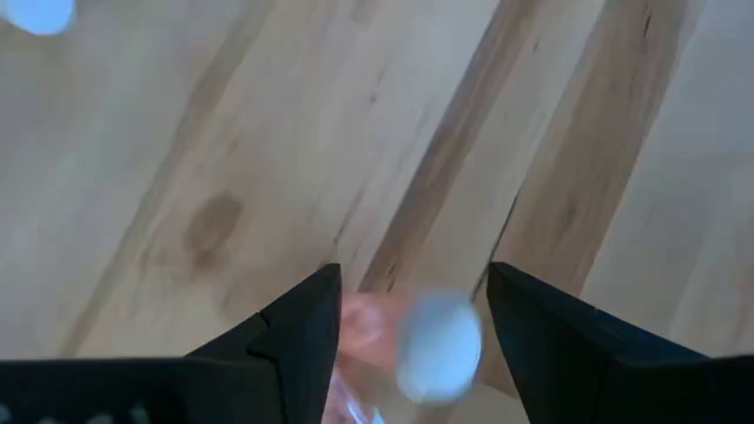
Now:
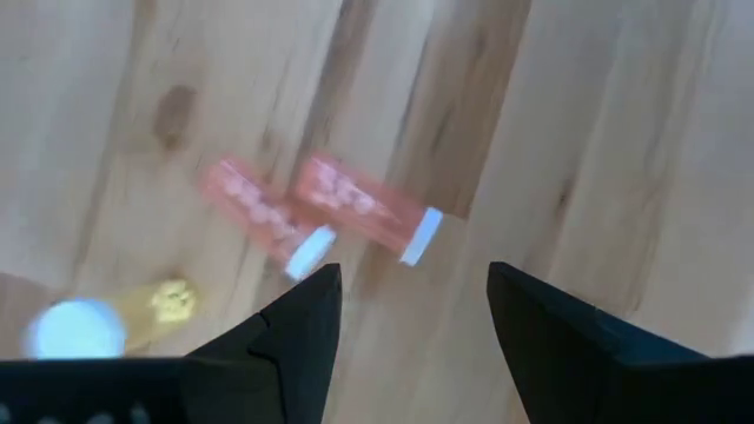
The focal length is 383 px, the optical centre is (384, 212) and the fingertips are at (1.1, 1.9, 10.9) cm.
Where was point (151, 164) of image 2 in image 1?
[174, 280]
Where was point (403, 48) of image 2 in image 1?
[490, 202]
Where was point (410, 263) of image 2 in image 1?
out of view
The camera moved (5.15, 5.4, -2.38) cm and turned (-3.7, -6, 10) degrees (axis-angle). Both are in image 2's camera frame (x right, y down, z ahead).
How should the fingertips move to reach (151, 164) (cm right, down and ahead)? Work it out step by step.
Match in image 1: (174, 280)
Lens distortion: small
With the camera's turn undone = (174, 280) rotated by (3.7, 6, -10) degrees = (237, 282)
Disparity in y = 282 − 164 = 118 px
Pixels from centre = 282 − 212 = 70 px
Depth = (focal length × move down − pixels from centre × move ahead) / disparity = (383 × 5.4 − 70 × (-2.38)) / 118 = (2068.2 − (-166.6)) / 118 = 2234.8 / 118 = 18.9 cm
Right of the camera = (x − centre x) × depth / focal length = (151 − 384) × 18.9 / 383 = -11.5 cm
Down from the camera = (y − centre y) × depth / focal length = (164 − 212) × 18.9 / 383 = -2.4 cm
Offset = (right, down, depth) − fingertips = (-11.5, -2.4, 18.9) − (1.1, 1.9, 10.9) = (-12.6, -4.3, 8.0) cm
Between the fingers? no
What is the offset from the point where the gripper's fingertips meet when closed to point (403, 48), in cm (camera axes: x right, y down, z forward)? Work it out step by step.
Match in image 1: (490, 202)
Lens distortion: small
With the camera's turn undone = (490, 202) rotated by (3.7, 6, -10) degrees = (529, 154)
Disparity in x = 529 − 403 = 126 px
Pixels from centre = 529 − 384 = 145 px
Depth = (focal length × move right − pixels from centre × move ahead) / disparity = (383 × 5.15 − 145 × (-2.38)) / 126 = (1972.45 − (-345.1)) / 126 = 2317.55 / 126 = 18.4 cm
Right of the camera = (x − centre x) × depth / focal length = (403 − 384) × 18.4 / 383 = 0.9 cm
Down from the camera = (y − centre y) × depth / focal length = (48 − 212) × 18.4 / 383 = -7.9 cm
Offset = (right, down, depth) − fingertips = (0.9, -7.9, 18.4) − (1.1, 1.9, 10.9) = (-0.2, -9.8, 7.5) cm
Between the fingers? no
